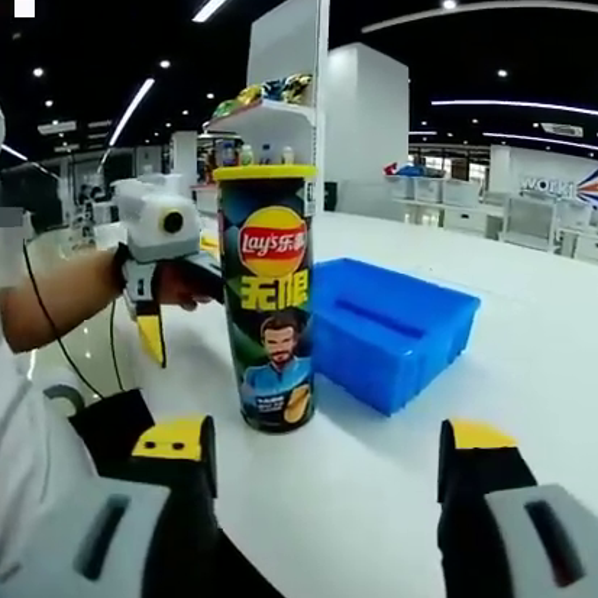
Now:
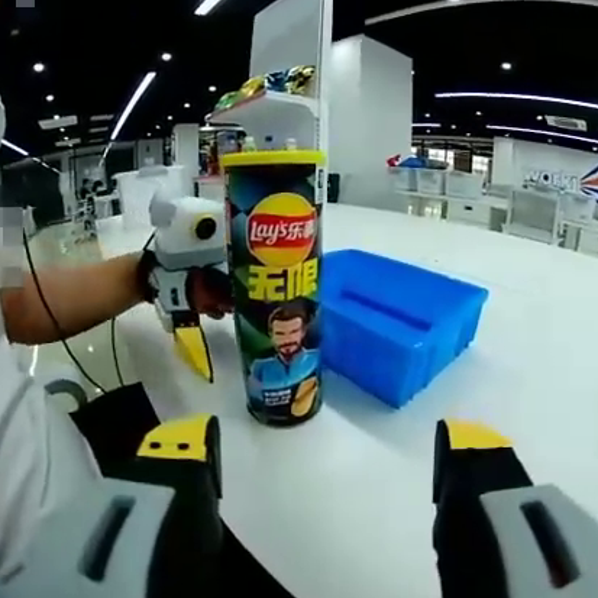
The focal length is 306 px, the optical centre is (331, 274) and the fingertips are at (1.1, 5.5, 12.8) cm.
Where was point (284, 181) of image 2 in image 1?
[274, 195]
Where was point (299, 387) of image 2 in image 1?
[291, 394]
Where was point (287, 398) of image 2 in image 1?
[280, 405]
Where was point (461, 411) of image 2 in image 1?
[462, 414]
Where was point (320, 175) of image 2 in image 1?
[310, 189]
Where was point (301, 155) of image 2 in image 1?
[292, 169]
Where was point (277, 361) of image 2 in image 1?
[269, 368]
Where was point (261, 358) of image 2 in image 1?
[254, 366]
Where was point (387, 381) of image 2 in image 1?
[379, 389]
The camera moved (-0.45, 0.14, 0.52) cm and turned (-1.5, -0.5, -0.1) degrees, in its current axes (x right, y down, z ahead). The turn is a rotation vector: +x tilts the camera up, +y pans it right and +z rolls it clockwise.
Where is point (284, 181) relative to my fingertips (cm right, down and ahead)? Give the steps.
In image 1: (274, 195)
Lens distortion: small
With the camera's turn undone = (274, 195) rotated by (1.5, 0.5, 0.1) degrees = (277, 186)
Shift in x = 277 - 284 = -7 px, too small to triangulate
Estimated depth ~ 16.5 cm
Right of the camera ~ -2.6 cm
Down from the camera ~ -5.2 cm
From the fingertips = (right, down, depth) - fingertips = (-2.6, -5.2, 16.5) - (1.1, 5.5, 12.8) = (-3.7, -10.7, 3.7) cm
Between the fingers? no
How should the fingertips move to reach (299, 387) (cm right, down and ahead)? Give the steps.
In image 1: (291, 394)
Lens distortion: small
With the camera's turn undone = (291, 394) rotated by (1.5, 0.5, 0.1) degrees = (294, 385)
Shift in x = 294 - 299 = -5 px, too small to triangulate
Estimated depth ~ 21.8 cm
Right of the camera ~ -2.4 cm
Down from the camera ~ 8.5 cm
From the fingertips = (right, down, depth) - fingertips = (-2.4, 8.5, 21.8) - (1.1, 5.5, 12.8) = (-3.5, 3.0, 9.0) cm
Between the fingers? no
